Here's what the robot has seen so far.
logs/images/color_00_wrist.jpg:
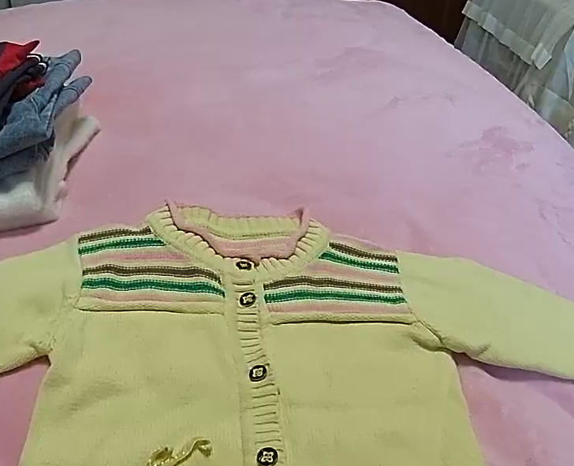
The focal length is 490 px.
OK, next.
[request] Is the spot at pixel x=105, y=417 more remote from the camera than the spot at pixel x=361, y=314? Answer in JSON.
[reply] {"estimate": false}
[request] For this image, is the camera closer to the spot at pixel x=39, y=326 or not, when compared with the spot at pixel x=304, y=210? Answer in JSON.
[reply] {"estimate": true}
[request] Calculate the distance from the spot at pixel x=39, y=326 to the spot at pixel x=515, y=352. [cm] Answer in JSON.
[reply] {"estimate_cm": 37.3}
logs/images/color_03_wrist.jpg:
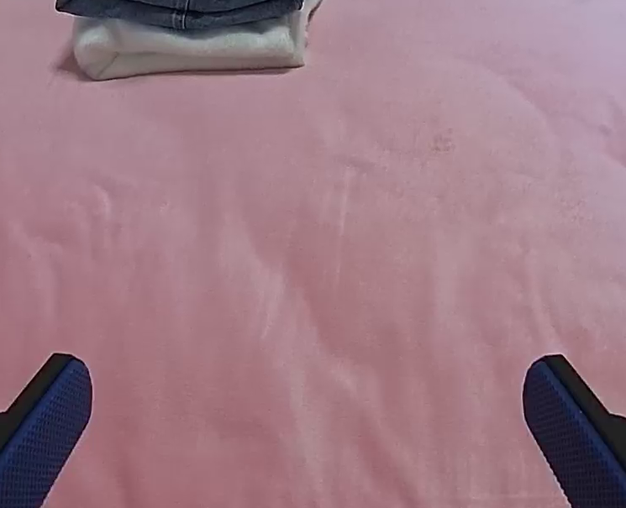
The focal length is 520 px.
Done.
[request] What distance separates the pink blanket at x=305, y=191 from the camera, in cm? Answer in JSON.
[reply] {"estimate_cm": 41.3}
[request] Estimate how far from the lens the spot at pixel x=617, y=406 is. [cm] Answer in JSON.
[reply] {"estimate_cm": 30.3}
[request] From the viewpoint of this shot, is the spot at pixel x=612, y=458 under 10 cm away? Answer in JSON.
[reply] {"estimate": true}
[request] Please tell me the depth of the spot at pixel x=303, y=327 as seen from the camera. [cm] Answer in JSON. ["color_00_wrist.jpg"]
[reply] {"estimate_cm": 35.6}
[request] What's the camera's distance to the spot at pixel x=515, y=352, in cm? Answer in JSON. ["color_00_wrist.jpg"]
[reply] {"estimate_cm": 36.5}
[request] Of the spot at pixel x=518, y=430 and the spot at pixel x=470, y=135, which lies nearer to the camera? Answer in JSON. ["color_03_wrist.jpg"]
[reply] {"estimate": "spot at pixel x=518, y=430"}
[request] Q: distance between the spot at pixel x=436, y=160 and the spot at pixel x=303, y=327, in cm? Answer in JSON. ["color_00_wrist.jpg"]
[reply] {"estimate_cm": 35.6}
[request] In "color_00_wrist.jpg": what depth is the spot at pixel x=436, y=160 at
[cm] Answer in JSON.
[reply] {"estimate_cm": 61.1}
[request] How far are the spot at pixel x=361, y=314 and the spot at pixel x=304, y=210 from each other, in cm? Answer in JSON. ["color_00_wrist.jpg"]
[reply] {"estimate_cm": 12.5}
